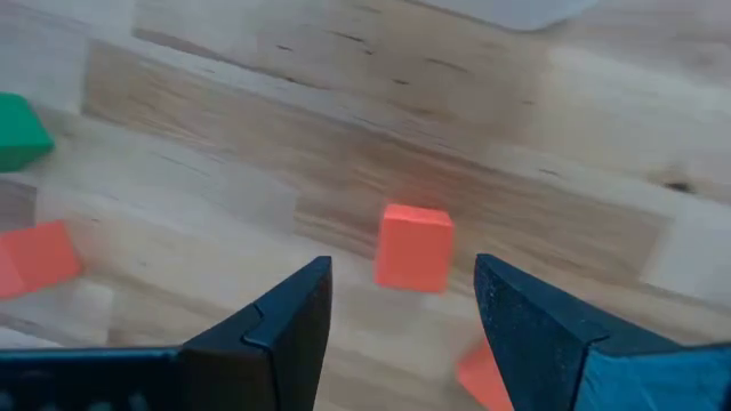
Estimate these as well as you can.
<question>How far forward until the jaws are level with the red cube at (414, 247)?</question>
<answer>41 mm</answer>
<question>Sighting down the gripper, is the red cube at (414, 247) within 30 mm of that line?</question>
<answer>yes</answer>
